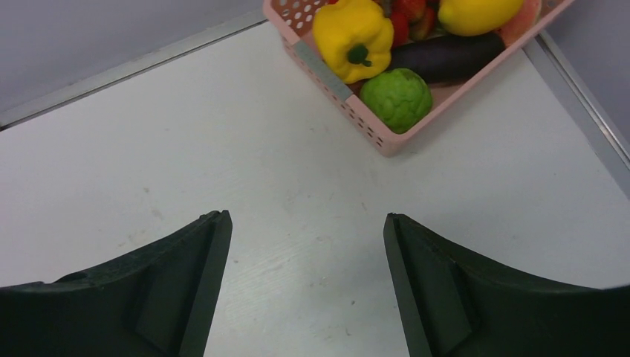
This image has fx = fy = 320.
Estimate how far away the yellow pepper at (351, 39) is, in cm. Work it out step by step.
Actual size ≈ 6.9 cm
Endpoints: (319, 51), (392, 25)
Apparent size = sqrt((392 - 319)^2 + (51 - 25)^2) = 77 px
Depth = focal length * actual size / apparent size = 320 * 6.9 / 77 = 28.7 cm
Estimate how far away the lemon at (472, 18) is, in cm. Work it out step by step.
Actual size ≈ 6.9 cm
Endpoints: (438, 18), (511, 18)
Apparent size = 511 - 438 = 73 px
Depth = focal length * actual size / apparent size = 320 * 6.9 / 73 = 30.2 cm
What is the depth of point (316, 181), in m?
0.369
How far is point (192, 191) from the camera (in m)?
0.376
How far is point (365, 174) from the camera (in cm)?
36.6
